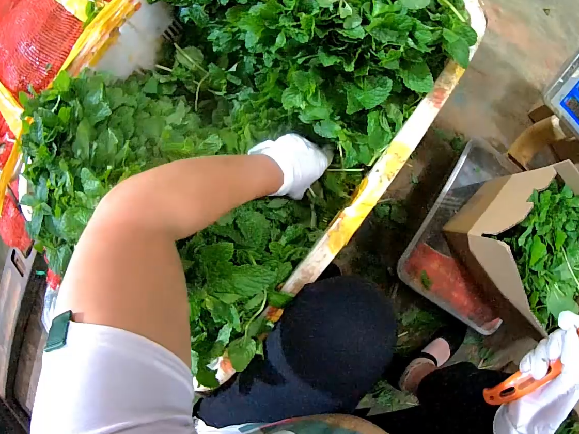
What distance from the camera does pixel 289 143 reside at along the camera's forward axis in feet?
1.39

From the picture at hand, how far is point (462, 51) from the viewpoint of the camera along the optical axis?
0.28m

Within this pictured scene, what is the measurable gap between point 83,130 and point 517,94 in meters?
0.89

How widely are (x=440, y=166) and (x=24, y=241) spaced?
899 mm

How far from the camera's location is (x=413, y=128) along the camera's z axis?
1.068 ft

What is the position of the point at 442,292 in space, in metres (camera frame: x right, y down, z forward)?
(0.298, 0.151, 0.557)

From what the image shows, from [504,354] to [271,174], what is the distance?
739 mm

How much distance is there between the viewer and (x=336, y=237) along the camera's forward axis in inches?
12.97

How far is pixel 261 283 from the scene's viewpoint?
1.039ft

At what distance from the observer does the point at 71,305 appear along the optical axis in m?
0.14

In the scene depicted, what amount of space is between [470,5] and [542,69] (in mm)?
538

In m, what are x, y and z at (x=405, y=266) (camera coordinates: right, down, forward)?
(0.219, 0.097, 0.572)

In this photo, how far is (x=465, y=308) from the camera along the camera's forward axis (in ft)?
1.81

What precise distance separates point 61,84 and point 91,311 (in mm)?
381

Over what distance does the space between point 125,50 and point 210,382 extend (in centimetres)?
49.9

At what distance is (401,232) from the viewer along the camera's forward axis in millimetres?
660

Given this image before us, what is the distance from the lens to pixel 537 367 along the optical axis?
191mm

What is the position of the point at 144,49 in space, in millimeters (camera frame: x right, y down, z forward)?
(-255, -288, 456)
